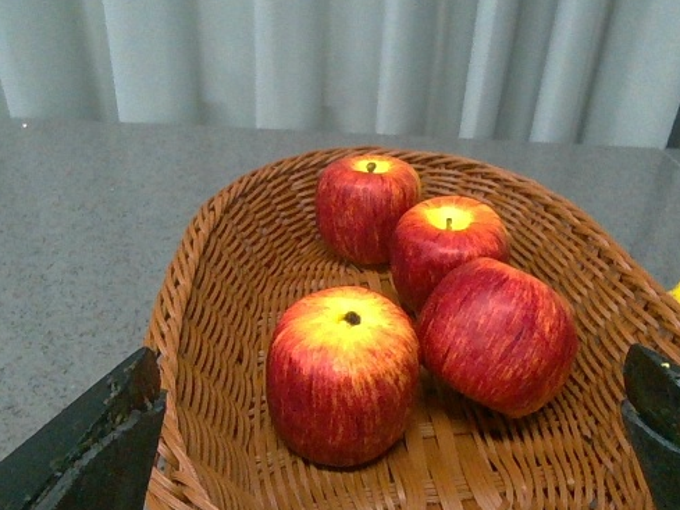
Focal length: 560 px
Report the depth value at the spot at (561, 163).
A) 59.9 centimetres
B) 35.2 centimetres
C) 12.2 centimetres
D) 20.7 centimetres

A) 59.9 centimetres

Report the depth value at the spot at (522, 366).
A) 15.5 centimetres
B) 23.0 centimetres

B) 23.0 centimetres

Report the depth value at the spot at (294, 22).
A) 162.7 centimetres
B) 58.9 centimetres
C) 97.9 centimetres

B) 58.9 centimetres

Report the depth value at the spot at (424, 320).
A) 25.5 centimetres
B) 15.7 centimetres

A) 25.5 centimetres

